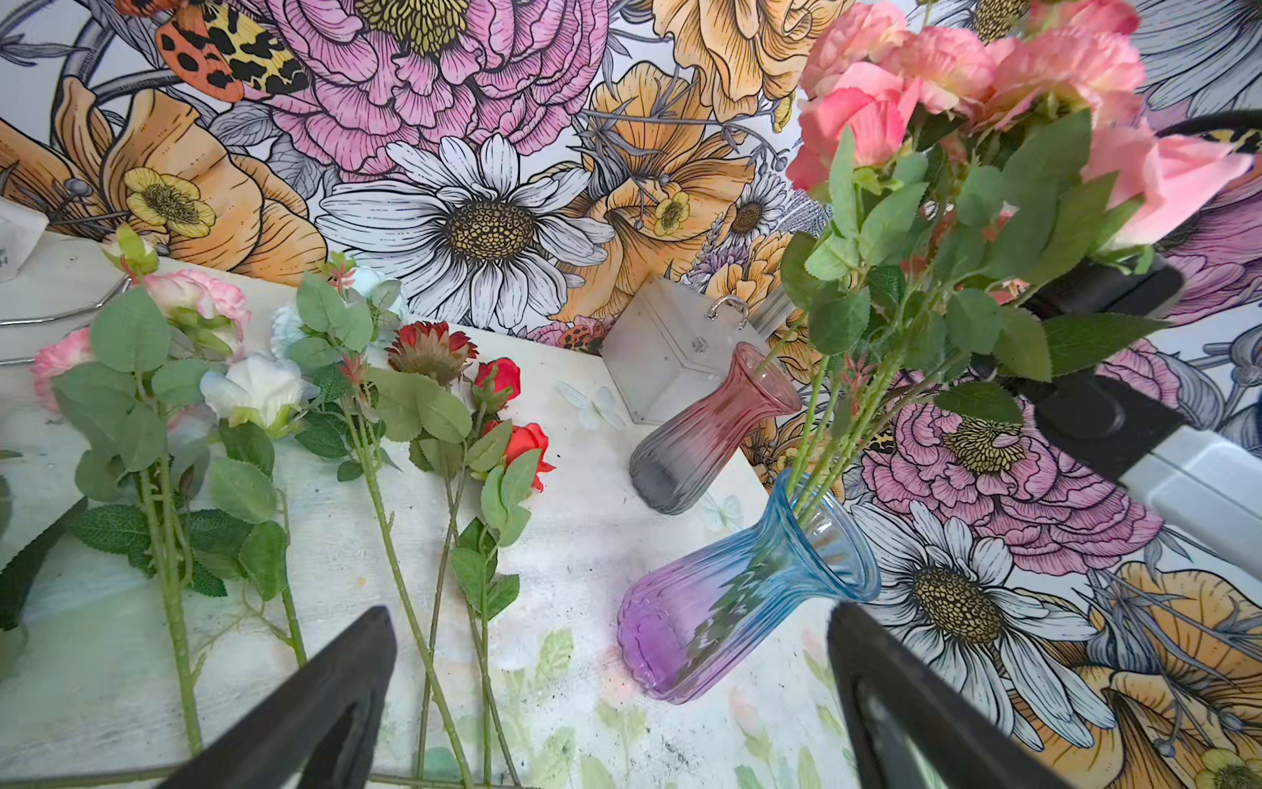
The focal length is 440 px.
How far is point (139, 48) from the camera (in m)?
0.325
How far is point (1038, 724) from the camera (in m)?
0.555
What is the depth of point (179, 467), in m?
0.298
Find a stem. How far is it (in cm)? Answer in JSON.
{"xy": [365, 445], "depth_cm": 37.7}
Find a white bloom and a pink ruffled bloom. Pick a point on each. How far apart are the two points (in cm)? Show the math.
White bloom: at (948, 609), depth ≈ 63.4 cm
Pink ruffled bloom: at (418, 72), depth ≈ 40.1 cm
Offset across the image ≈ 86.8 cm
Depth offset = 63.4 - 40.1 = 23.3 cm
Total distance = √(offset across the image² + depth offset²) = √(86.8² + 23.3²) = 89.9 cm
